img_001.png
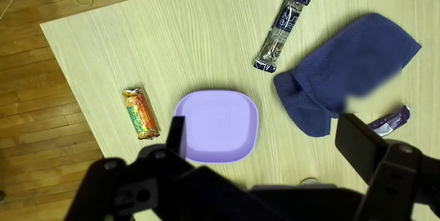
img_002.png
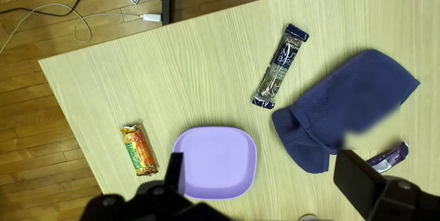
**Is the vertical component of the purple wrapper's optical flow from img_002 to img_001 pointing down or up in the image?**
up

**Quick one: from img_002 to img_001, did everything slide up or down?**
up

